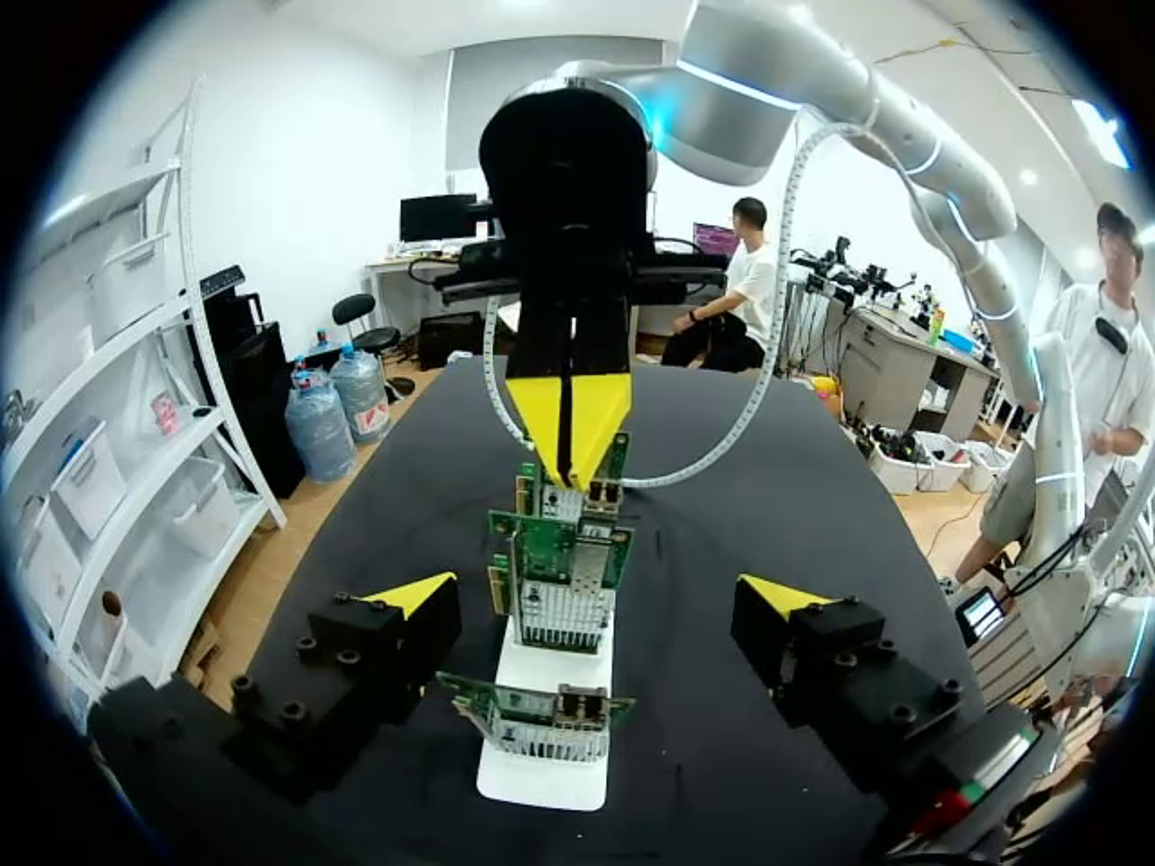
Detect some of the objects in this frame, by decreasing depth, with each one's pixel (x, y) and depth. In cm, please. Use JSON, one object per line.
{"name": "white desk", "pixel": [403, 302], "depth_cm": 269.2}
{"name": "black computer monitor", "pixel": [426, 219], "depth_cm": 231.2}
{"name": "black computer monitor", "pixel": [710, 239], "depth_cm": 227.5}
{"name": "black office chair", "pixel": [374, 341], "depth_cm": 180.6}
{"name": "white storage bin", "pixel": [897, 477], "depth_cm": 143.7}
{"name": "white desk", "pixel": [885, 359], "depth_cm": 143.2}
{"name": "green circuit board", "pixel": [545, 549], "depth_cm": 16.9}

